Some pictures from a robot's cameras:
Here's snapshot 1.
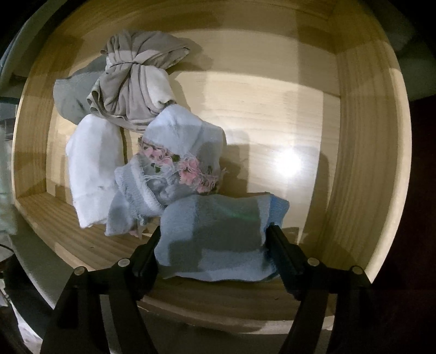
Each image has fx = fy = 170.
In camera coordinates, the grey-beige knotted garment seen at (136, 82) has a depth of 9.6 cm.
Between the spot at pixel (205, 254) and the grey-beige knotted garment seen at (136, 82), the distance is 12.7 cm.
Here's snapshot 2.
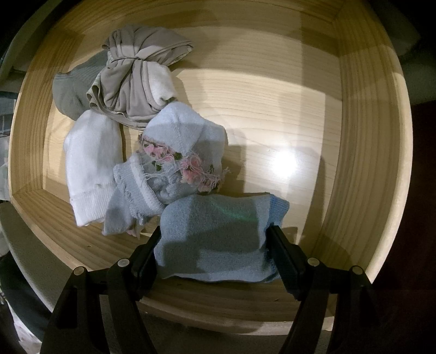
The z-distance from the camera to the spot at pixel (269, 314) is 7.2 cm.
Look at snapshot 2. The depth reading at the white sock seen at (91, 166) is 10.2 cm.
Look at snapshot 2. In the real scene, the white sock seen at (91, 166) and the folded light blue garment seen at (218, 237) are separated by 10.7 cm, point to point.
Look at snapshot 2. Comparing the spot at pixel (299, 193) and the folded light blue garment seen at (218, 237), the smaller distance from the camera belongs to the folded light blue garment seen at (218, 237).
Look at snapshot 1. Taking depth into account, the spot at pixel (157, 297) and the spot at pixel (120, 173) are 8.3 cm apart.
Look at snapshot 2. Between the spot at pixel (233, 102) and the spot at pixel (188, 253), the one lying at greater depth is the spot at pixel (233, 102).
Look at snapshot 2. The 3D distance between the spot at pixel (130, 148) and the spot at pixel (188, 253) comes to 11.0 cm.
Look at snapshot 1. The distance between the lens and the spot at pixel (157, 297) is 7.6 cm.
